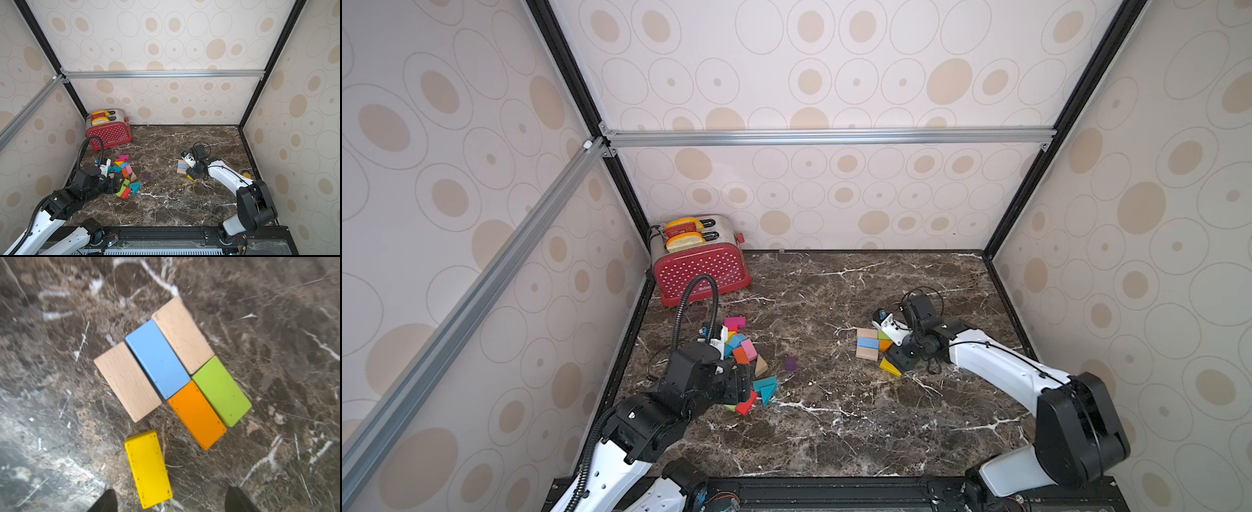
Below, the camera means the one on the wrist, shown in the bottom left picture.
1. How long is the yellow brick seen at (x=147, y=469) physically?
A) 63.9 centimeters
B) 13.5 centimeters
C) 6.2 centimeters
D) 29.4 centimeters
C) 6.2 centimeters
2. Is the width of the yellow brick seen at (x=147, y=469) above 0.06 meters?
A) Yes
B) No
B) No
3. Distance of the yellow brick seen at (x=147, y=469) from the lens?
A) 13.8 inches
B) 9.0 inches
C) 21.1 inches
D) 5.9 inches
D) 5.9 inches
